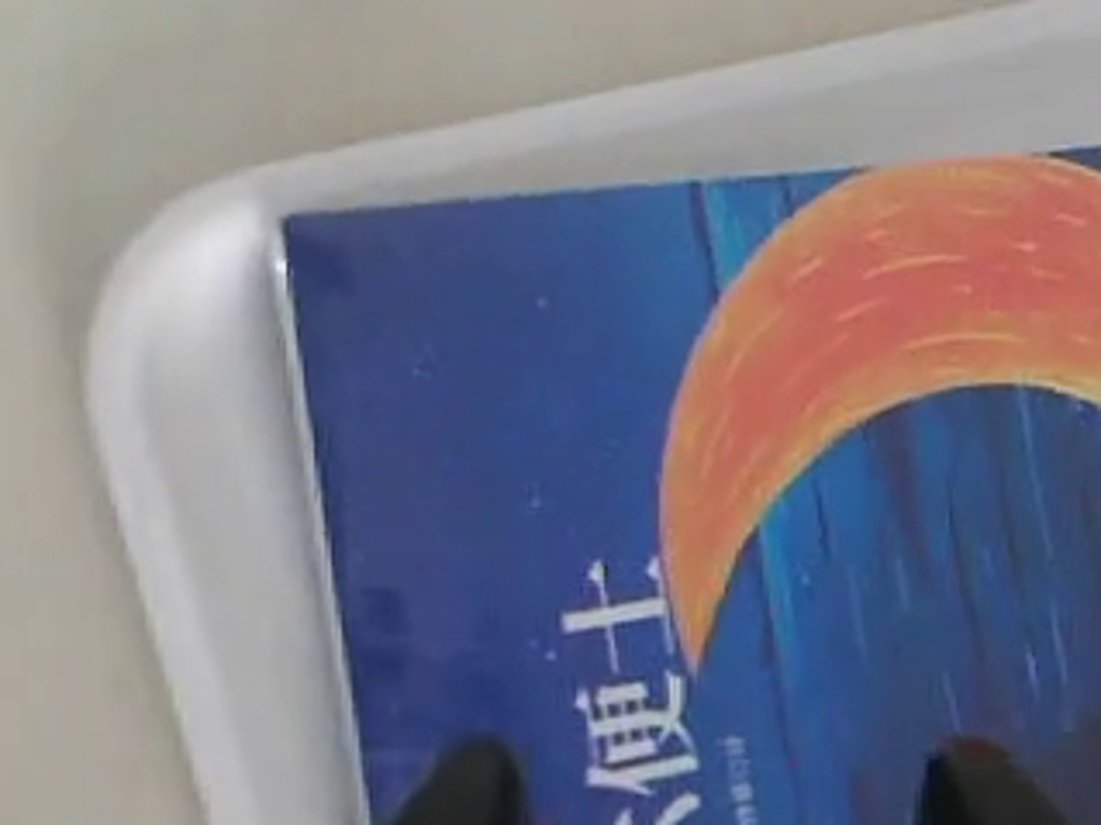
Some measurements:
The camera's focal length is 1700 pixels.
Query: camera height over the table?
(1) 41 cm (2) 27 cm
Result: 2
